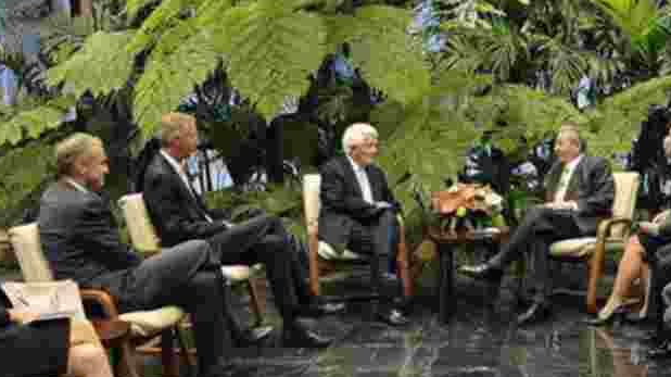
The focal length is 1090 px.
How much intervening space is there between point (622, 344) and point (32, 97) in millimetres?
5451

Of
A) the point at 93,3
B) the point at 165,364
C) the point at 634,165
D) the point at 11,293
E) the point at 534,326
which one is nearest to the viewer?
the point at 11,293

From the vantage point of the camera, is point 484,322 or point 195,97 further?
point 195,97

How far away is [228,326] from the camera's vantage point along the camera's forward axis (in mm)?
5625

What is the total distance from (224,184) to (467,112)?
3.17m

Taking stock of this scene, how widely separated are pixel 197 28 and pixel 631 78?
3110 millimetres

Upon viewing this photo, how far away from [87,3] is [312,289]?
475cm

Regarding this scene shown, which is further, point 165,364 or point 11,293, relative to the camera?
point 165,364

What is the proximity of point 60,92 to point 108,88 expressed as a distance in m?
1.50

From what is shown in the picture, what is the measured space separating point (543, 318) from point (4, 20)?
5.65 meters

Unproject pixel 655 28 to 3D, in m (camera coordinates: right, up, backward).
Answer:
(2.23, 1.12, -7.55)

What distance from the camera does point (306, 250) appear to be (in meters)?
7.64

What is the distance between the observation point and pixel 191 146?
5713 millimetres

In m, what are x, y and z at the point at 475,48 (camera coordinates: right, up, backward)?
(0.99, 1.00, -7.77)

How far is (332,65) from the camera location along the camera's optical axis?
8.49m

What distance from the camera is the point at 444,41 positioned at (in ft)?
25.6

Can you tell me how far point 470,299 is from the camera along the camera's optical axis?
23.3ft

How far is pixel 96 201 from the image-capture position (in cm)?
468

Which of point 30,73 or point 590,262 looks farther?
point 30,73

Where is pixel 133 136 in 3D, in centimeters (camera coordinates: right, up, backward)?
(-155, 40, -845)

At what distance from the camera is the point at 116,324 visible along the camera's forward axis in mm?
4178

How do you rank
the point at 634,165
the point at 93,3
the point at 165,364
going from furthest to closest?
1. the point at 93,3
2. the point at 634,165
3. the point at 165,364

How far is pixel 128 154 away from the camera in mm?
8696
